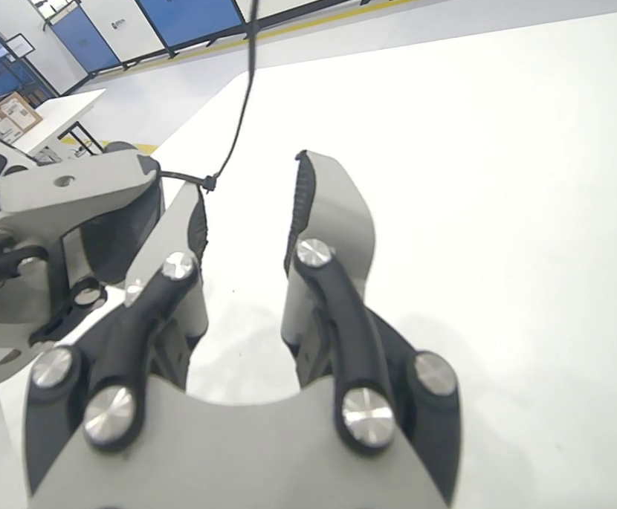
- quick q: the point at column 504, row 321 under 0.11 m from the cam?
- No
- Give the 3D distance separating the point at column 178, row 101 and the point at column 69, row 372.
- Measured in 3D, the distance from the point at column 178, row 101 to the point at column 69, row 372 is 2.448 m.
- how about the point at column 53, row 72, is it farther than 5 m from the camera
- No
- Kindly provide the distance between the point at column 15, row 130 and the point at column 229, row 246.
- The segment joining the point at column 15, row 130 and the point at column 229, row 246 has a length of 1.437 m.
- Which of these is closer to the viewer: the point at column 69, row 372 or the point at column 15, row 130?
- Of the point at column 69, row 372 and the point at column 15, row 130, the one in front from the camera's view is the point at column 69, row 372.
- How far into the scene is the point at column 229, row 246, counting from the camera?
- The point at column 229, row 246 appears at a camera distance of 0.320 m.
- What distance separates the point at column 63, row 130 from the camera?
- The image puts the point at column 63, row 130 at a depth of 1.034 m.
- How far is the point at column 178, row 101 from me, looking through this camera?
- The camera depth at the point at column 178, row 101 is 2.079 m.
